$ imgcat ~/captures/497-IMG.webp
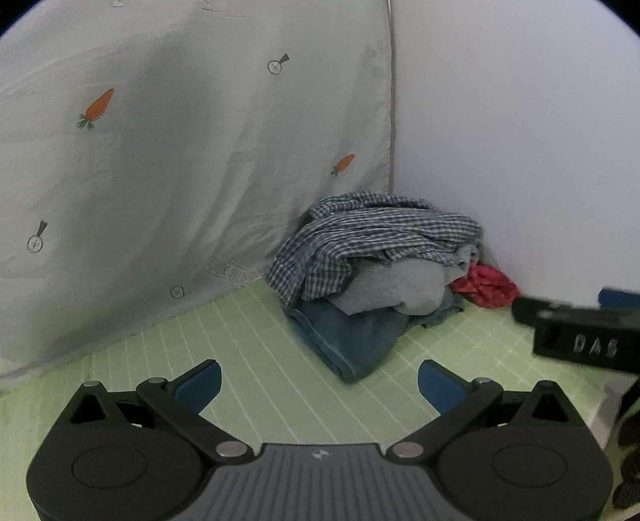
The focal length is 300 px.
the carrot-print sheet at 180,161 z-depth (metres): 0.418
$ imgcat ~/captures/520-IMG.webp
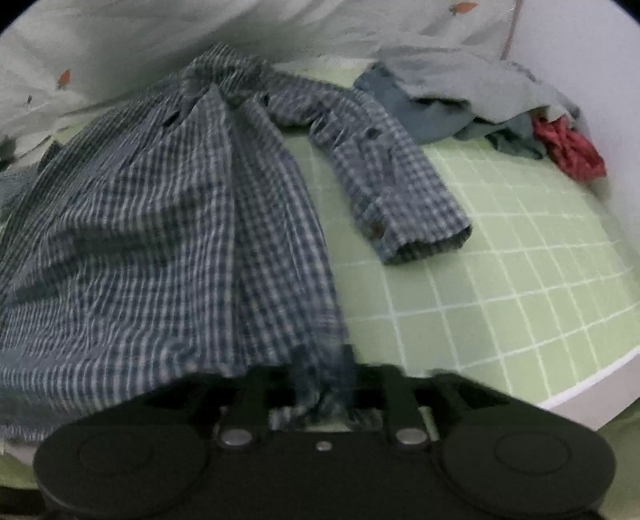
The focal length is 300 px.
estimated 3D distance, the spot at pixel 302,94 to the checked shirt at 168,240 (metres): 0.258
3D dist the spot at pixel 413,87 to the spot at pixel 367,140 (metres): 0.139
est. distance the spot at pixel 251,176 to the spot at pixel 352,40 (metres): 0.419
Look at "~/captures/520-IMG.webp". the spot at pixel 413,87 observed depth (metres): 0.325
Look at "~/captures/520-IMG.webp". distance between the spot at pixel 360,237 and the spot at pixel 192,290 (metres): 0.134
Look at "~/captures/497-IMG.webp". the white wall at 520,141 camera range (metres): 0.347
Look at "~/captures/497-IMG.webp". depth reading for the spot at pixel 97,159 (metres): 0.327
